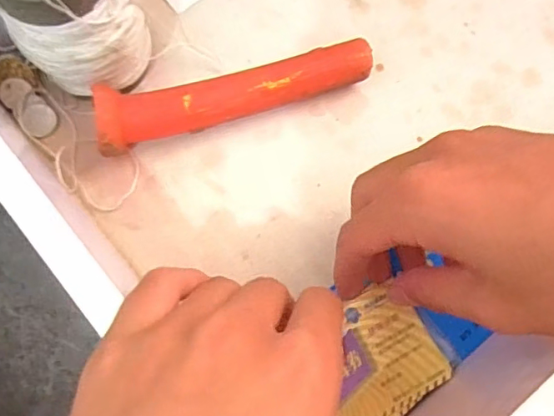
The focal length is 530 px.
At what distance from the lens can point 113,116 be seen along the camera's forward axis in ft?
0.856

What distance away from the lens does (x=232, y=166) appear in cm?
29.3

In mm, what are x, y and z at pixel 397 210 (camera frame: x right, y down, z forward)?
(44, 1, 192)

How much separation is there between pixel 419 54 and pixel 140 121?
16.6 centimetres

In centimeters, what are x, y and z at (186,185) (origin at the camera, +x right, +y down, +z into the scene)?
(-4.9, -1.3, 28.9)

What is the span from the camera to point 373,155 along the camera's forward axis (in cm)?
29.6

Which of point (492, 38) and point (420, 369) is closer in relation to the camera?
point (420, 369)

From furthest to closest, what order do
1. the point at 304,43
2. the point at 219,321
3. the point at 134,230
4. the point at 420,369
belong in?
the point at 304,43
the point at 134,230
the point at 420,369
the point at 219,321

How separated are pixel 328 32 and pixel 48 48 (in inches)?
6.16

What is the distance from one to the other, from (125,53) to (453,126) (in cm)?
17.9

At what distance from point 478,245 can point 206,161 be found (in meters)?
0.164

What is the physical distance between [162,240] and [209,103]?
7.6 cm

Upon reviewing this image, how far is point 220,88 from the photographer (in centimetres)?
27.3

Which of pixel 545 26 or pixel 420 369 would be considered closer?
pixel 420 369

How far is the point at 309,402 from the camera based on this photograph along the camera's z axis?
0.487 feet

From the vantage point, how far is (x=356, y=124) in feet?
0.988

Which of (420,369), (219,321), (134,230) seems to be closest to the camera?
(219,321)

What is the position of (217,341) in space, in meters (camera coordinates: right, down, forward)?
(-0.018, 0.039, 0.157)

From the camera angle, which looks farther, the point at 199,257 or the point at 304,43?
the point at 304,43

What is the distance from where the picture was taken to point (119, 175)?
28.8 cm

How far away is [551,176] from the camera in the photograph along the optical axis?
0.548 feet

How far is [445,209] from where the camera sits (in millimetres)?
178

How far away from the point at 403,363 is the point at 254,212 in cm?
10.8
